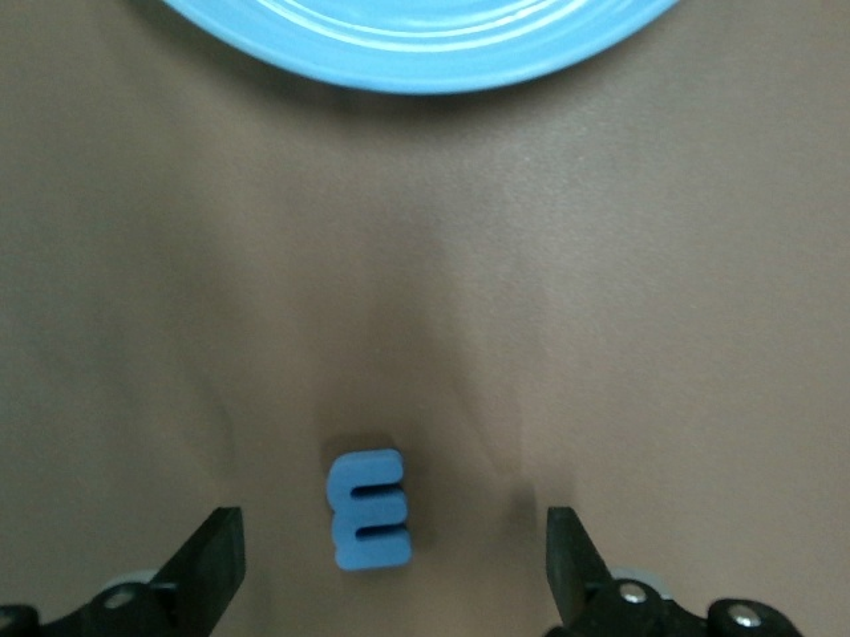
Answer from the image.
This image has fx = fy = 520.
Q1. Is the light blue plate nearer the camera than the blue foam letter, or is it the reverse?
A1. the light blue plate

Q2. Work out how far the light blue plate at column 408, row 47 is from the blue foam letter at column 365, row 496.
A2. approximately 13.0 centimeters

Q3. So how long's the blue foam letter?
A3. approximately 3.7 centimeters

